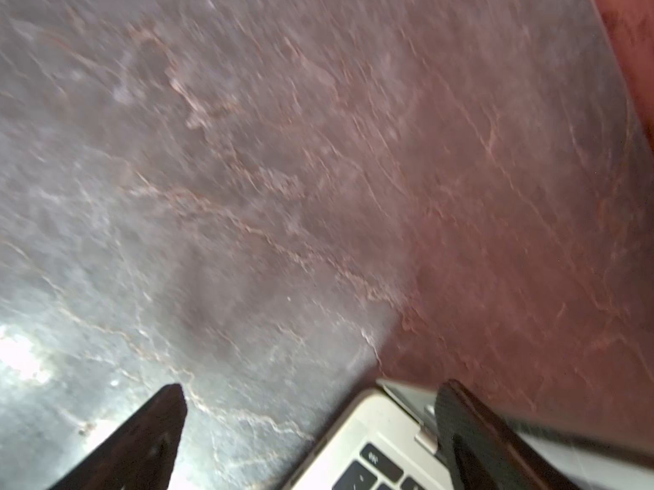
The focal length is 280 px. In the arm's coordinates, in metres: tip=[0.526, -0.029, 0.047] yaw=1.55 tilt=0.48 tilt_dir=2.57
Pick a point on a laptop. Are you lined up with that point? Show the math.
Laptop: pixel (377, 450)
Where the gripper would land: (292, 351)
Offset right in the picture ≈ 0.036 m
Offset up in the picture ≈ -0.042 m
Picture right, in the arm's axes = (cos(yaw), sin(yaw)) = (cos(1.55), sin(1.55)) = (0.021, 1.000)
Picture up, in the arm's axes = (-sin(yaw), cos(yaw)) = (-1.000, 0.021)
Move = offset right * picture right + offset up * picture up = 0.036 * (0.021, 1.000) + (-0.042) * (-1.000, 0.021) = (0.043, 0.035) m
Goal = tip + move = (0.526, -0.029) + (0.043, 0.035) = (0.569, 0.006) m
Length of the move = sqrt(0.043^2 + 0.035^2) = 0.055 m
Lined up (within 0.02 m)? 0.055 >= 0.02, so no
